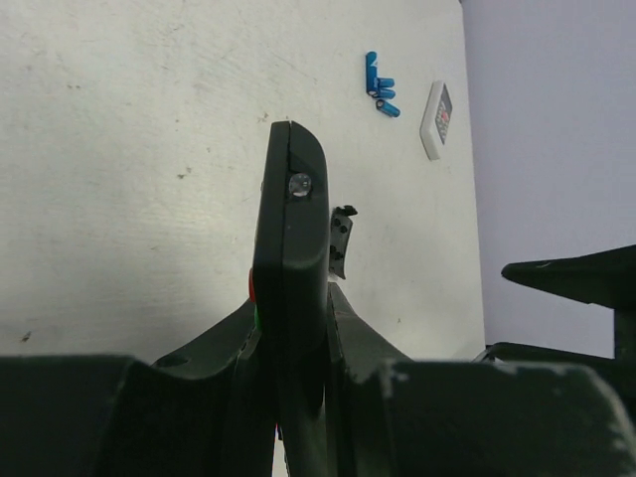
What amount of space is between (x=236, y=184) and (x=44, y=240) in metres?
0.11

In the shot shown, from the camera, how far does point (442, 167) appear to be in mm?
596

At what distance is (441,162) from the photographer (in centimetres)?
59.7

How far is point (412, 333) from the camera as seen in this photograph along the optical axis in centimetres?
44.8

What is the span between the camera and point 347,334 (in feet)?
0.30

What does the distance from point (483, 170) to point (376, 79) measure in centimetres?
49.8

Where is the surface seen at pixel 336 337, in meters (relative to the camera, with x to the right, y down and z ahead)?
(0.005, 0.022, 0.090)

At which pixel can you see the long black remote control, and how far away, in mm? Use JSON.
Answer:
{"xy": [291, 209], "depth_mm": 74}

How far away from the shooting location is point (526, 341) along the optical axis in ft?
2.43

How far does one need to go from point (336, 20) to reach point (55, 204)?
297mm

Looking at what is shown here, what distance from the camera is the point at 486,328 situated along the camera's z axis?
78.0 centimetres

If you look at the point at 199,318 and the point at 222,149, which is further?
the point at 222,149

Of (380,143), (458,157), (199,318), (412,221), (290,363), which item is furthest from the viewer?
(458,157)

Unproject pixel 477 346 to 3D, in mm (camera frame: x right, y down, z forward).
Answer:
(293, 188, 707)

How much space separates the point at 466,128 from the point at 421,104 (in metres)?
0.27

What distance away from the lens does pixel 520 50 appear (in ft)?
2.53

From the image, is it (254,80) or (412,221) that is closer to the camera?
(254,80)

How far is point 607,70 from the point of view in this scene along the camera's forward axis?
689mm
